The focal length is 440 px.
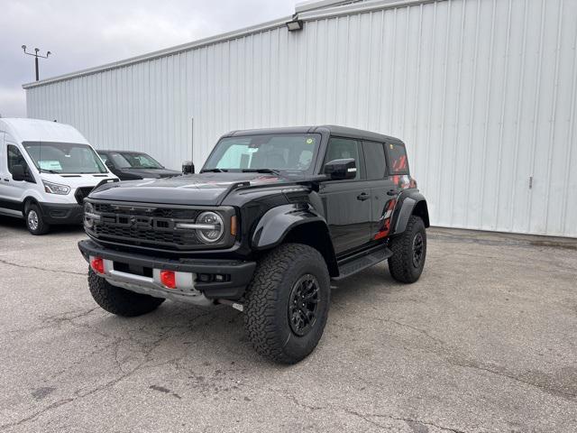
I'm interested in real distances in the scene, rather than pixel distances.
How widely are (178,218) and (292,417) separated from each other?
1.41 metres

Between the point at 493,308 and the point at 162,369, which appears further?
the point at 493,308

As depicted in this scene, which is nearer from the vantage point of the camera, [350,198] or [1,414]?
[1,414]

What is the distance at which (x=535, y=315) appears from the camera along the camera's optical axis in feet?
14.0

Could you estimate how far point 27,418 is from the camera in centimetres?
244

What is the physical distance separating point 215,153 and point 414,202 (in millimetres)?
2453

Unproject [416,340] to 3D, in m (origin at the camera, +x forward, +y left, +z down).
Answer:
(3.60, -1.06, 1.02)

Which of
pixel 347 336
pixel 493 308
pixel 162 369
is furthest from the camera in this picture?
pixel 493 308

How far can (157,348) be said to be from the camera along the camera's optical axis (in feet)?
11.1

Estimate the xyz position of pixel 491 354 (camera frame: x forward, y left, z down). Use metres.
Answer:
(3.36, -1.57, 1.06)

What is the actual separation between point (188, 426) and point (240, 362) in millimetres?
814

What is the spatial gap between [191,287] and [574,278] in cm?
535

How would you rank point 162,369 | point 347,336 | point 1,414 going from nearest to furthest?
point 1,414, point 162,369, point 347,336

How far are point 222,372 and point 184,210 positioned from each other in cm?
115

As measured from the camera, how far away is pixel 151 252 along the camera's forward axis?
3.05 metres

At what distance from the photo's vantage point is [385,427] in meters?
2.39

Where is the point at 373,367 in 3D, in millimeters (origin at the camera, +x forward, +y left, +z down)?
(3100, -607, 1076)

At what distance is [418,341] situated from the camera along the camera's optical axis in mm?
3580

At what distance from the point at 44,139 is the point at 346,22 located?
7.30 meters

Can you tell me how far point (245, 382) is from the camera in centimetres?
288

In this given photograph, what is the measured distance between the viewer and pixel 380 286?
5234 millimetres

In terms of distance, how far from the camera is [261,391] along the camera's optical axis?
9.05 feet

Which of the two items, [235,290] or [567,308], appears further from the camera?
[567,308]
